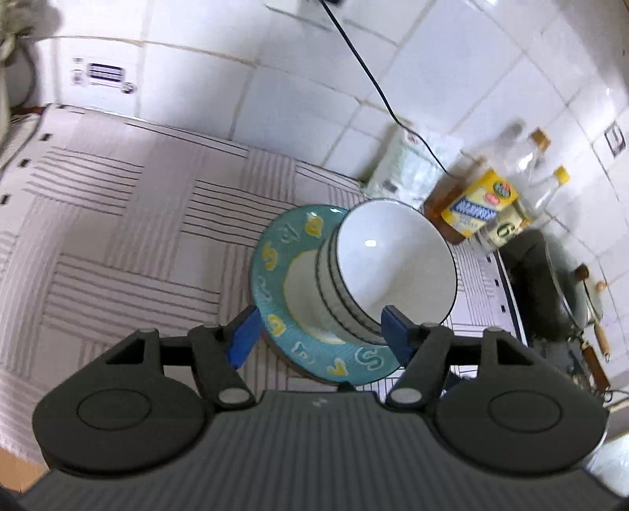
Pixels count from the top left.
Which is closer to the camera if you compare the spot at (173, 306) and the spot at (564, 288)? Answer: The spot at (173, 306)
Depth estimate for the spot at (524, 39), please. Use cm. Answer: ~24.6 centimeters
What distance is there between the spot at (553, 269) and the spot at (173, 306), in cm? Answer: ~69.3 centimeters
From this vantage point, how far off is the spot at (553, 269), in cm? Answer: ~48.7 centimeters
At what distance from the camera does the spot at (162, 228) appear, in cm? Answer: ~28.5 centimeters
